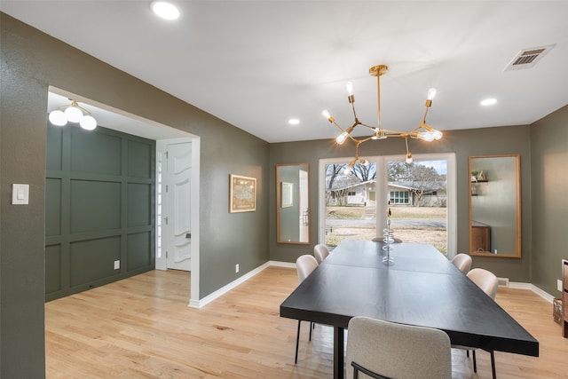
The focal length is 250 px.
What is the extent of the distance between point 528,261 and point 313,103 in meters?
4.01

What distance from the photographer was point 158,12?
4.92 feet

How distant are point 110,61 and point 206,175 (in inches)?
62.7

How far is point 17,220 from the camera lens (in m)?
1.58

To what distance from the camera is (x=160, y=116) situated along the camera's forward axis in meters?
2.62

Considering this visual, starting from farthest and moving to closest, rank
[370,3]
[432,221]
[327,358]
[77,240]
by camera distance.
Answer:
1. [432,221]
2. [77,240]
3. [327,358]
4. [370,3]

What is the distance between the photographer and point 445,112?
327 cm

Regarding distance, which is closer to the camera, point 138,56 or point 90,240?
point 138,56

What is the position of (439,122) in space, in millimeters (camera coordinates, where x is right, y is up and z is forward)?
(2297, 982, 3756)

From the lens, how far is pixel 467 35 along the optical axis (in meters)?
1.69

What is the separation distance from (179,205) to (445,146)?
4.82 metres

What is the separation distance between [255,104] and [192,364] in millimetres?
2662

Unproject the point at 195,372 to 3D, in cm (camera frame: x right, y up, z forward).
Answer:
(-70, -144, 201)

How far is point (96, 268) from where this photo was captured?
3879mm

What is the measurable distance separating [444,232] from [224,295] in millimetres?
3692

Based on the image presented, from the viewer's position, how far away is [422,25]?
5.23 feet

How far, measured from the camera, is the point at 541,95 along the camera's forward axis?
2.71 m

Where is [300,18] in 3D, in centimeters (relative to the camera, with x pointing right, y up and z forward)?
(10, 104, 154)

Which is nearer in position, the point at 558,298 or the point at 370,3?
the point at 370,3

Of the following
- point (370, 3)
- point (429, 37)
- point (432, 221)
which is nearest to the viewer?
point (370, 3)

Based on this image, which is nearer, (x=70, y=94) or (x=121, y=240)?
(x=70, y=94)

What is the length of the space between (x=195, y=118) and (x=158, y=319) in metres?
2.38

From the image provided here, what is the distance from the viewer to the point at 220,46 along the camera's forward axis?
1.85m
